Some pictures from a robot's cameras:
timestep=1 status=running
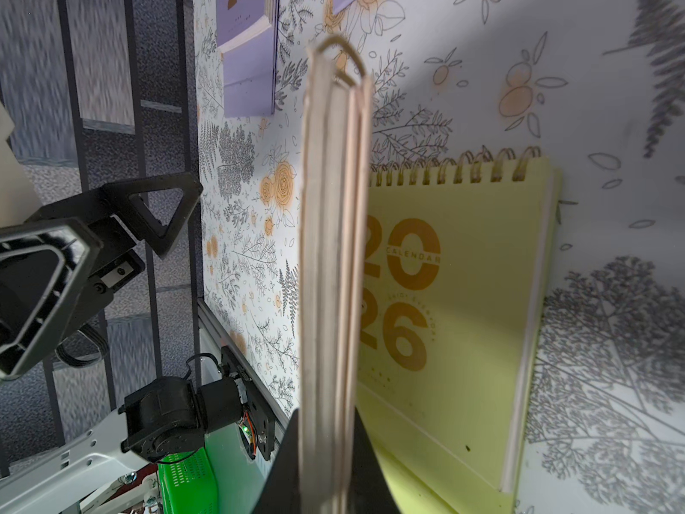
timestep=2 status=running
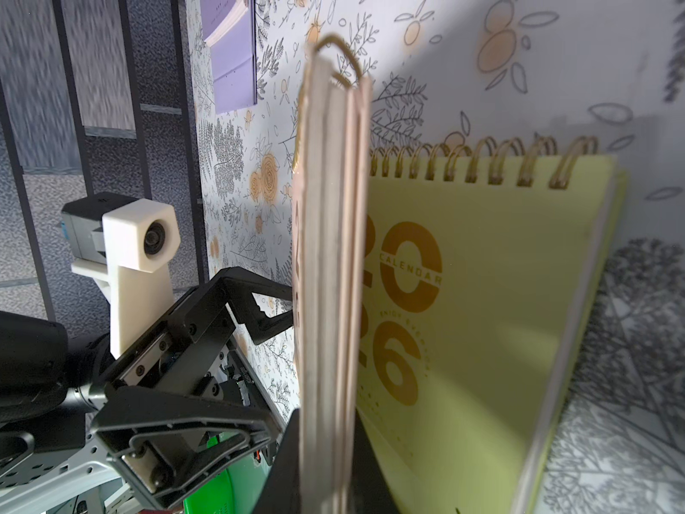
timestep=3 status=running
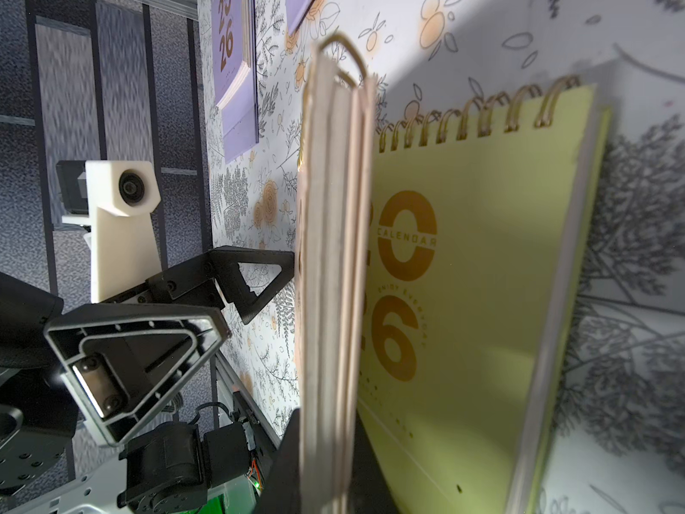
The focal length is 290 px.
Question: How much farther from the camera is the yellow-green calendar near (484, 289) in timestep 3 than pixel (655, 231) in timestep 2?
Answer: 2.4cm

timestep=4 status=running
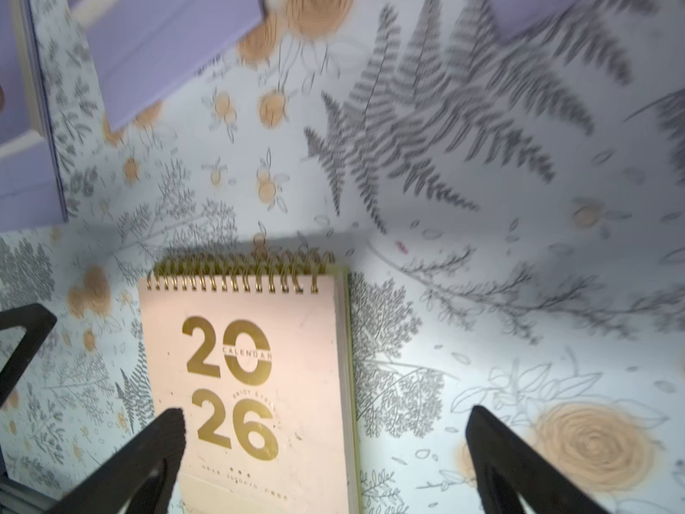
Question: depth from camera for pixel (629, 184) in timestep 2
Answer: 8.3cm

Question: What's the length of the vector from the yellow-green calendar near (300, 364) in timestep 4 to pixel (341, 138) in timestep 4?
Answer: 11.3cm

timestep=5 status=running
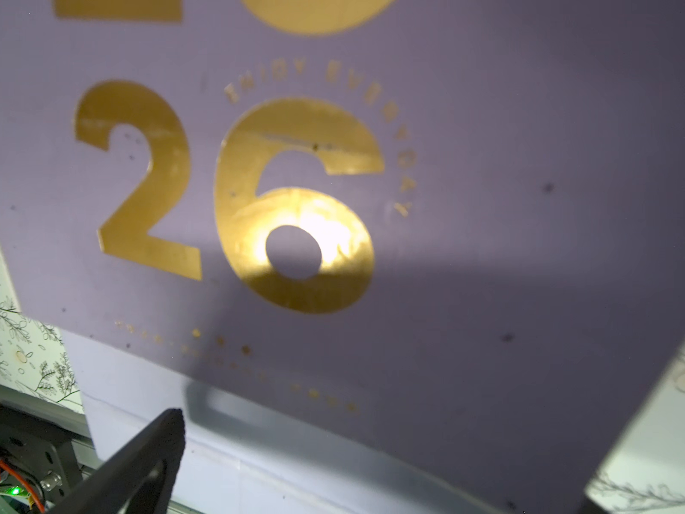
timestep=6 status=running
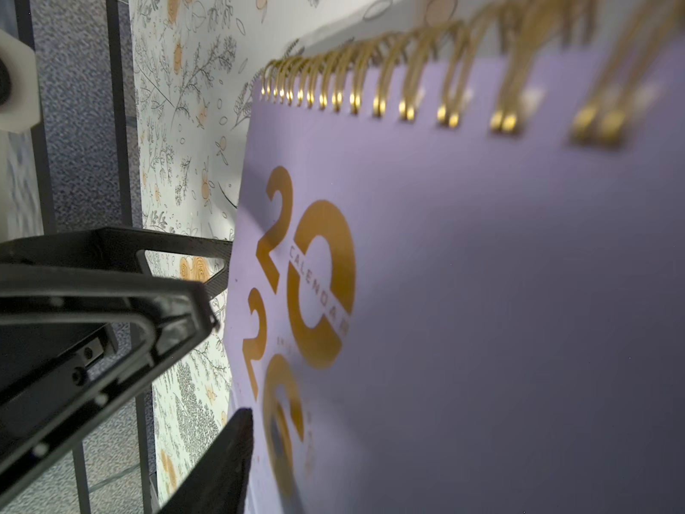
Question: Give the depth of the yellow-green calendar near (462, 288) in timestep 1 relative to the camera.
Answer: 14.6cm

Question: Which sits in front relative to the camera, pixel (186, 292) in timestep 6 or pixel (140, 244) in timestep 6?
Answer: pixel (186, 292) in timestep 6

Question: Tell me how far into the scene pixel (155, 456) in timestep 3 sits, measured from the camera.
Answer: 31.4cm

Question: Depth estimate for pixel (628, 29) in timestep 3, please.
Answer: 8.1cm

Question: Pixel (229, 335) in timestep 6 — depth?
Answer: 15.4cm

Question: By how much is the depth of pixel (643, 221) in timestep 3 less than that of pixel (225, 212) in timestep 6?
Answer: 9.7cm

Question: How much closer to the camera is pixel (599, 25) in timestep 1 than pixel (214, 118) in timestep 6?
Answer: 7.0cm

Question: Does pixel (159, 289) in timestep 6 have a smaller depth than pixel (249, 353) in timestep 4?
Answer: yes

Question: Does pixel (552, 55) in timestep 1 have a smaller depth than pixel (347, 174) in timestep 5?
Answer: no

